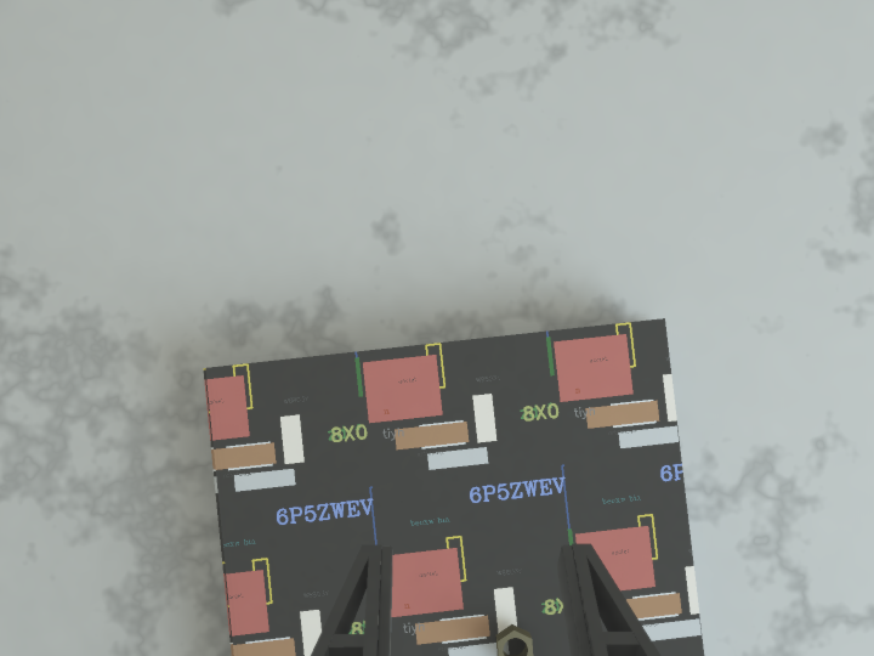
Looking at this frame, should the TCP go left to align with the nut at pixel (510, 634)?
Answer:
no
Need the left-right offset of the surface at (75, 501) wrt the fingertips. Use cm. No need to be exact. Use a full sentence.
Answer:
The lateral shift required before the jaws line up with the surface at (75, 501) is 11cm left.
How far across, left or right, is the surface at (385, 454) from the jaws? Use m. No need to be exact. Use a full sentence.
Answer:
Lining my fingers up with the surface at (385, 454) takes a sideways move of 0.02m left.
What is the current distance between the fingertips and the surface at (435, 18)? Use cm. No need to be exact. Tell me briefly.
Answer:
Measured from the fingertips, the surface at (435, 18) is 17cm away.
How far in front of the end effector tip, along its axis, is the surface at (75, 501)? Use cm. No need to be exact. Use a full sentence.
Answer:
Ignoring sideways offset, the surface at (75, 501) is ahead of the fingertips along the gripper's pointing direction by 7cm.
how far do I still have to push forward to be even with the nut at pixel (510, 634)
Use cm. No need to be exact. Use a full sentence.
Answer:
Counting only the direction the gripper points, the nut at pixel (510, 634) is ahead of the jaw tips by 4cm.
